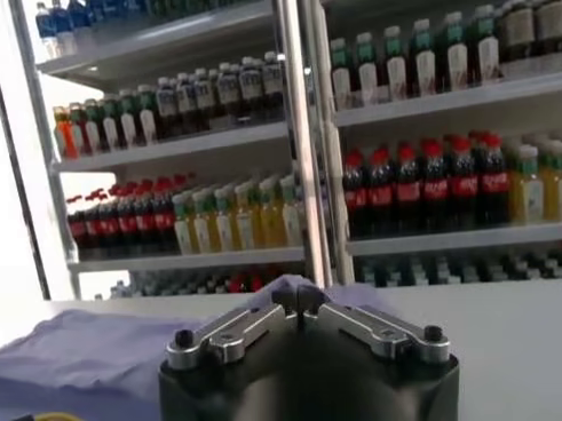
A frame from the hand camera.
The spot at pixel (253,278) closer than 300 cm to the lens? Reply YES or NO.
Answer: YES.
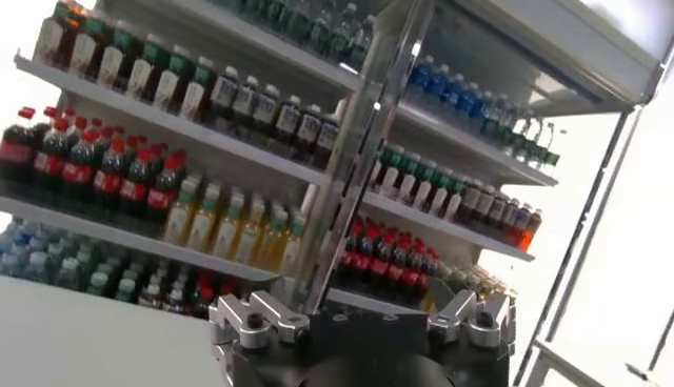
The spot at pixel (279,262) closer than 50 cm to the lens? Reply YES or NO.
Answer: NO.
